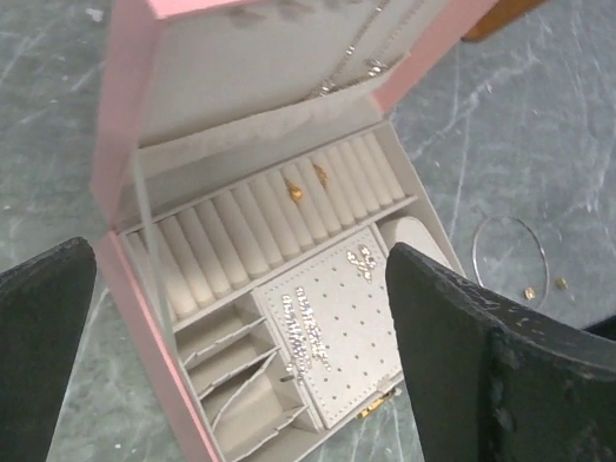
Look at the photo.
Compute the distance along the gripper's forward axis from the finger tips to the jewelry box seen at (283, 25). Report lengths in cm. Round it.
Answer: The jewelry box seen at (283, 25) is 12 centimetres ahead.
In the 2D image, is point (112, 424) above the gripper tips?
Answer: No.
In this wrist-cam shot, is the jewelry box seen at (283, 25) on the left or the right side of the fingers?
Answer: right
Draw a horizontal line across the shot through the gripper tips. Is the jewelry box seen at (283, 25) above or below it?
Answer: In the shot, the jewelry box seen at (283, 25) is above the gripper tips.
